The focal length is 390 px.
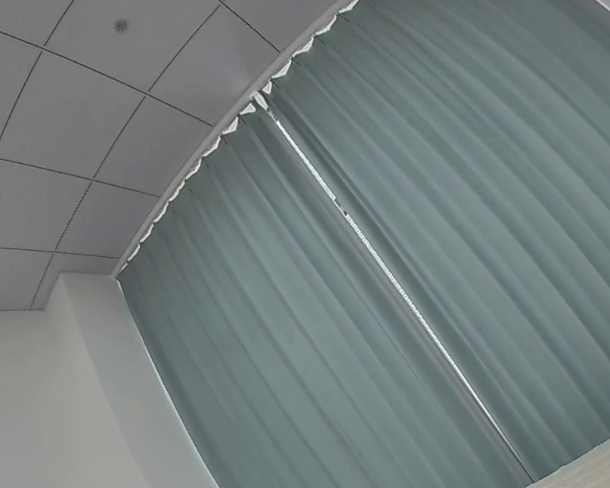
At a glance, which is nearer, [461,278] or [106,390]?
[461,278]

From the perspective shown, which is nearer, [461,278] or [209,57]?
[461,278]

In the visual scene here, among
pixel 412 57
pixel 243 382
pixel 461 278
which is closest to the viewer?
pixel 461 278

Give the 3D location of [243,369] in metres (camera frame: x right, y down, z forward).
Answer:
(-0.372, 0.702, 2.187)

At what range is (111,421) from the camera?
83.58 inches

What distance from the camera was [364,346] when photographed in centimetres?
179.6

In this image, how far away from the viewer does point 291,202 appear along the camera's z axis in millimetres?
2170

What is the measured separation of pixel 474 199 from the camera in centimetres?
163.8

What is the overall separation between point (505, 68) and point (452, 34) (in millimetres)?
349

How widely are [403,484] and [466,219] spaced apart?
1.287 m

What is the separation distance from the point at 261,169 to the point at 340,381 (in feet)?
4.180

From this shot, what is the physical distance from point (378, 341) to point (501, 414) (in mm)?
659

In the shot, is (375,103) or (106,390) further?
(106,390)

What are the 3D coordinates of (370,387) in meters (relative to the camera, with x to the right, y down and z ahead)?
(0.300, 0.671, 1.747)

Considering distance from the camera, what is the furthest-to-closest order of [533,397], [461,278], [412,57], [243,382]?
[243,382] > [412,57] > [461,278] > [533,397]

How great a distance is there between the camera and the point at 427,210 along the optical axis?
5.727 feet

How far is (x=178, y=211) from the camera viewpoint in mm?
2693

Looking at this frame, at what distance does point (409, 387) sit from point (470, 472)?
1.587 ft

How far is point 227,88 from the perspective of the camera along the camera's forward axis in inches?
93.41

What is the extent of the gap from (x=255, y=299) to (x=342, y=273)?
55.9 centimetres

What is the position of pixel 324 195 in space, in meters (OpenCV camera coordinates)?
(0.097, -0.252, 2.059)

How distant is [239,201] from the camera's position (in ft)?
7.821

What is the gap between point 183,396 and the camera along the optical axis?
2.425m
